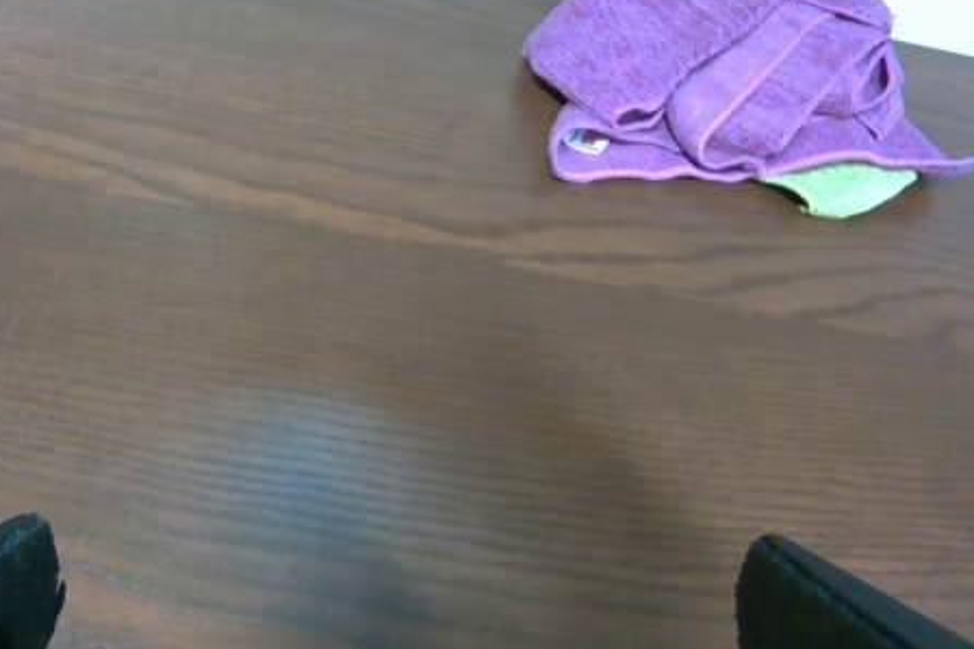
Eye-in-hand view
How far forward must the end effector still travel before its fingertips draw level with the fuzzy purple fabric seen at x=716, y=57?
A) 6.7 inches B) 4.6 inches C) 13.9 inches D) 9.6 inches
C
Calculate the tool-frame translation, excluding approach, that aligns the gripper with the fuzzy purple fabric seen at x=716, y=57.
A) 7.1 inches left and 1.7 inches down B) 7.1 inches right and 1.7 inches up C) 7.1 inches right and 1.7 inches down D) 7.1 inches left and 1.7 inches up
B
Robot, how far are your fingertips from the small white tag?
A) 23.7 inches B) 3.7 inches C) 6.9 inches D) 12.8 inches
D
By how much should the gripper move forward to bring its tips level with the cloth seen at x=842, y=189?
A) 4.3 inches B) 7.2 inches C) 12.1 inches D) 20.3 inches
C
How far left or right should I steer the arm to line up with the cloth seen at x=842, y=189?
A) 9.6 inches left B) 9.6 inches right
B
